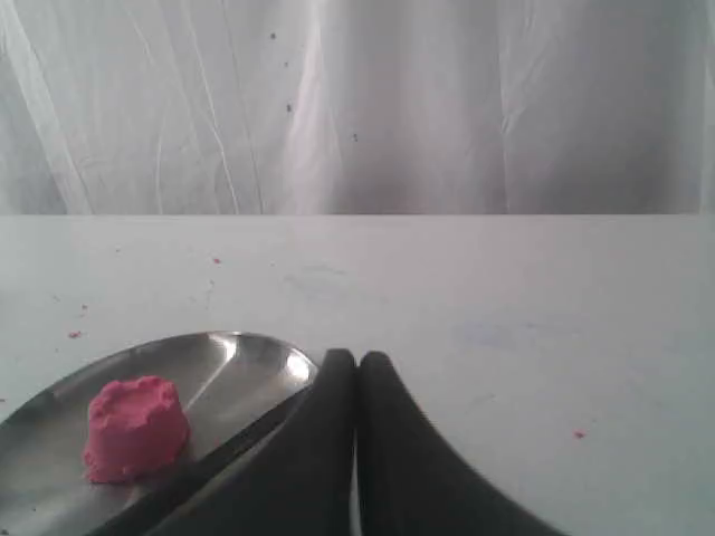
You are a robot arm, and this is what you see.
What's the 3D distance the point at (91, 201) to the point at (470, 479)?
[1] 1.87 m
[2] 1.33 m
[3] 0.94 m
3
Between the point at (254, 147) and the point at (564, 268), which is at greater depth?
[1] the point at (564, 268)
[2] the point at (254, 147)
2
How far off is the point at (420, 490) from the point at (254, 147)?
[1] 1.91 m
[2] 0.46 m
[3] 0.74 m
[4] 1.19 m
3
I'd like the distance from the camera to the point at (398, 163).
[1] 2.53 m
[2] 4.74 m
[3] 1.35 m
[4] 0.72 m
4
